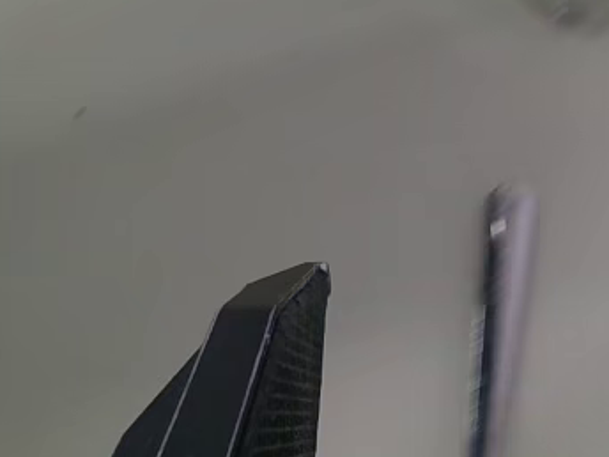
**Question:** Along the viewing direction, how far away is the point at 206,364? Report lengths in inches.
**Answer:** ~2.8 in

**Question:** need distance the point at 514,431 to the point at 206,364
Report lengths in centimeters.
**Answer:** ~11.5 cm

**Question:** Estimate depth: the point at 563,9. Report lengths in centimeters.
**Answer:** ~21.8 cm

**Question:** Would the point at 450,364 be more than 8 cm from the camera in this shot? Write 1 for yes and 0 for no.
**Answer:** 1

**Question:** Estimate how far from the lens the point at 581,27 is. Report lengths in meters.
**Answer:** ~0.215 m

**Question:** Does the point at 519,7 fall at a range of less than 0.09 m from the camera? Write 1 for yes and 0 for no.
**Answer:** 0

